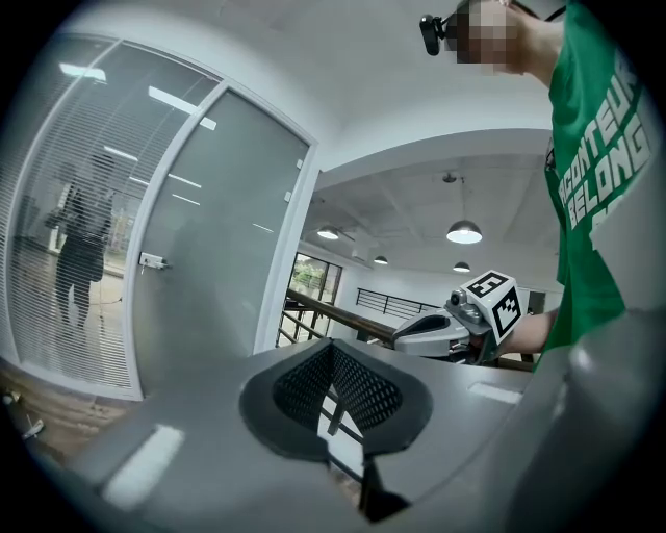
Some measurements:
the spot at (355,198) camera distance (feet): 13.0
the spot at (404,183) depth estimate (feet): 9.7
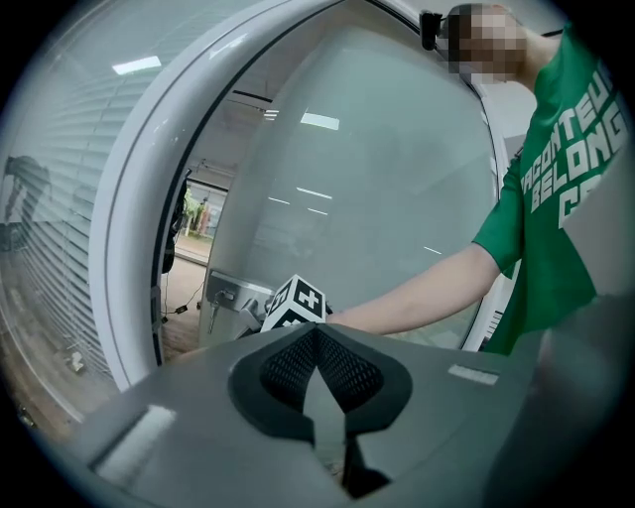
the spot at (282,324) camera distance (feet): 0.7
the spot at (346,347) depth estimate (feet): 0.2
